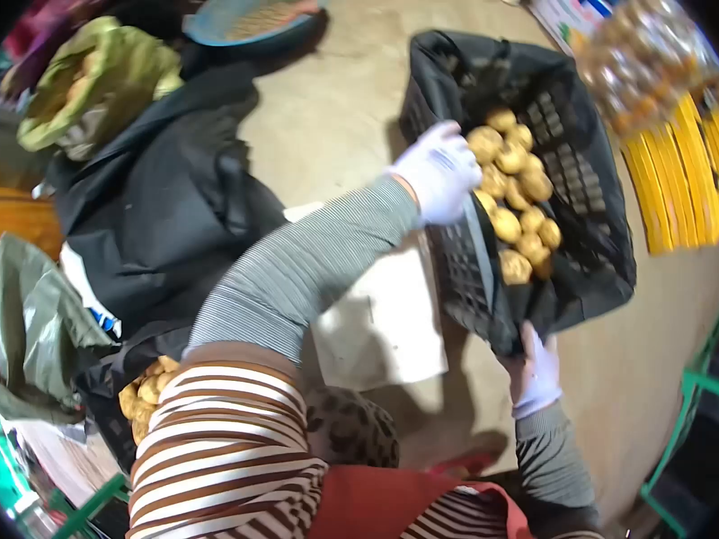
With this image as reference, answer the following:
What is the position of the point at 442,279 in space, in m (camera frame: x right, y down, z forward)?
(0.183, 0.021, 0.591)

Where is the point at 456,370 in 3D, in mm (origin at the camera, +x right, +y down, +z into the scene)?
(240, 248, 622)

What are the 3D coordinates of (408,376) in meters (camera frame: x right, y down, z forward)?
(0.121, 0.261, 0.630)

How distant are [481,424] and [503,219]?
1.841ft

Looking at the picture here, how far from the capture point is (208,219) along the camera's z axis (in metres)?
0.398

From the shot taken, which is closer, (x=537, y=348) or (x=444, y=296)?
(x=537, y=348)

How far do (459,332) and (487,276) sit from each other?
1.060ft

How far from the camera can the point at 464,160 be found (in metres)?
0.294

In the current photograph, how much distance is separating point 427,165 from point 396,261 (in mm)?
335

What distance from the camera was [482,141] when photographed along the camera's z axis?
51.9 cm

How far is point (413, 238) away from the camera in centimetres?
60.2

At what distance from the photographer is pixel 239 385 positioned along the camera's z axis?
0.564ft

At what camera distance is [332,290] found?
26.1cm

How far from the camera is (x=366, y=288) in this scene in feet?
2.019

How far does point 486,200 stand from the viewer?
53.5cm

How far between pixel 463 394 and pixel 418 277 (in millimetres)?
340

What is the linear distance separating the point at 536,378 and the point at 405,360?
39.4 cm

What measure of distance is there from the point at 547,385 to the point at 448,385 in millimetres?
401

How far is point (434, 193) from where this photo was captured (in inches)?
11.45
